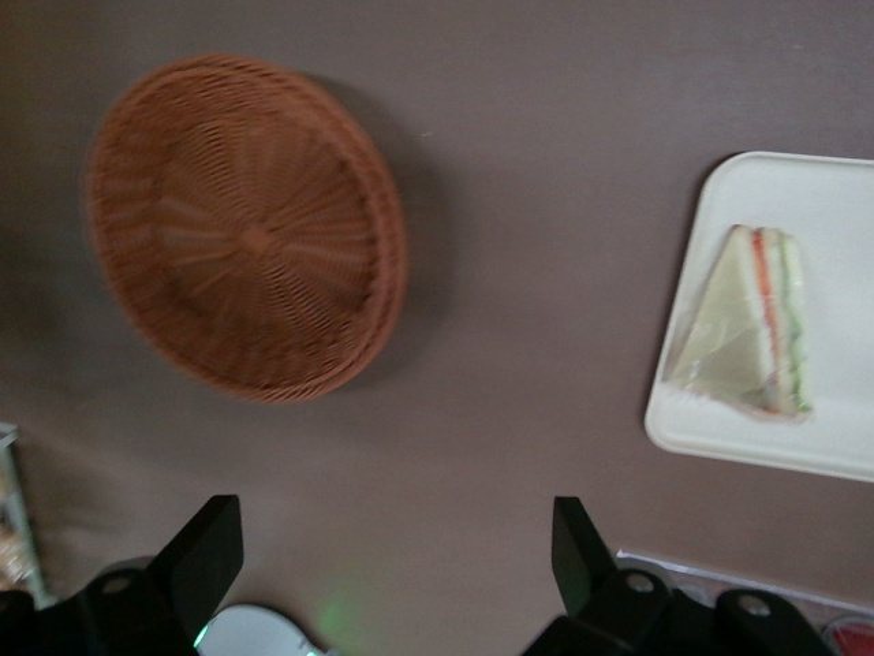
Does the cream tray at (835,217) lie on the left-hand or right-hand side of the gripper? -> Right.
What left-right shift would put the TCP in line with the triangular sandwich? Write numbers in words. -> Twenty-eight centimetres to the right.
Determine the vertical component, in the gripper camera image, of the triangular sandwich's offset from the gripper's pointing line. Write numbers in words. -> Two centimetres up.
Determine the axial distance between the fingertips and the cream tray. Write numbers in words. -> Twenty-six centimetres.
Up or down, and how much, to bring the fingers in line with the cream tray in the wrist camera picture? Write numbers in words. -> Ten centimetres up.
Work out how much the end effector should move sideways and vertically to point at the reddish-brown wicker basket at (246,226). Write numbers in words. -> Sixteen centimetres to the left, ten centimetres up.
